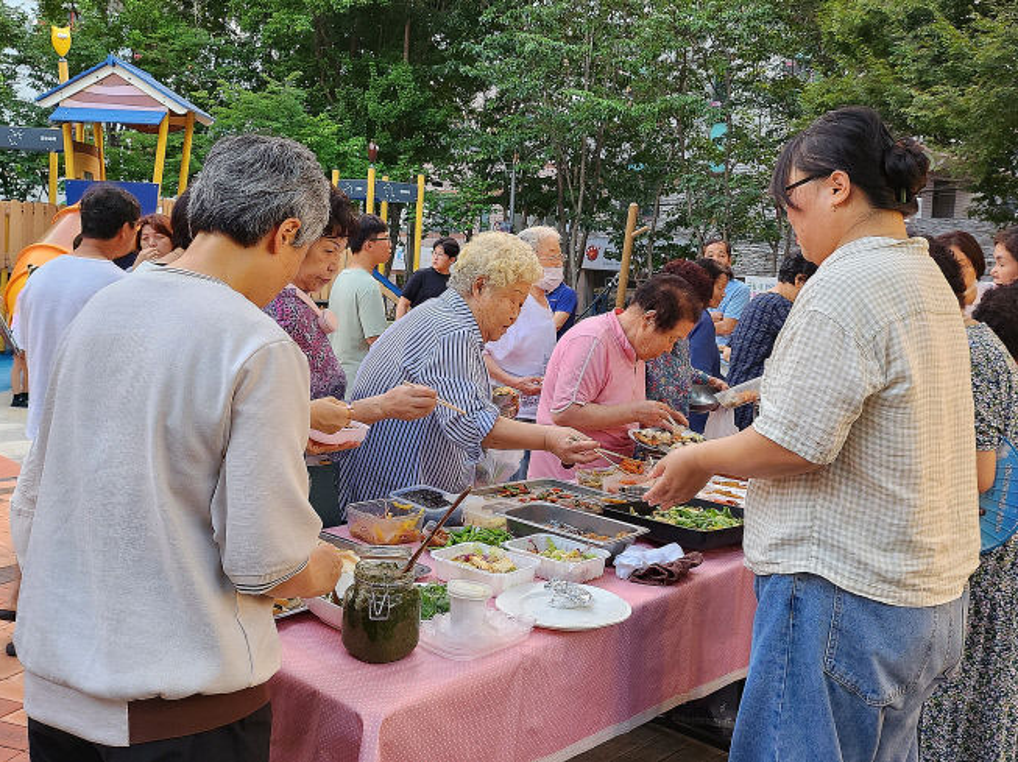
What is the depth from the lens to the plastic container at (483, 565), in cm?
245.9
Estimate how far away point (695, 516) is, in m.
3.070
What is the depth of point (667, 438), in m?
3.836
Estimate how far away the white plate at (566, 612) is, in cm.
230.1
